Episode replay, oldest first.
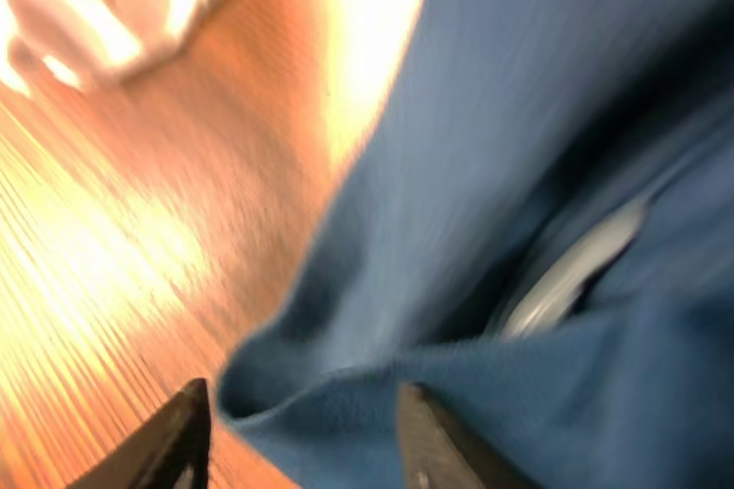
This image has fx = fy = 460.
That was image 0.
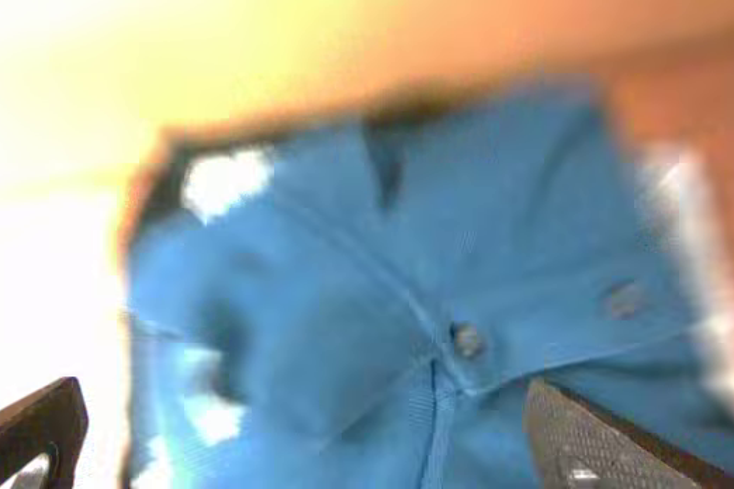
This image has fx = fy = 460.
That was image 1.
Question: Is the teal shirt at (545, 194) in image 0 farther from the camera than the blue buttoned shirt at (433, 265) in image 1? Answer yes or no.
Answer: No

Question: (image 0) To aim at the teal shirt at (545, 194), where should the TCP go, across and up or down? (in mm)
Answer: right by 67, up by 27

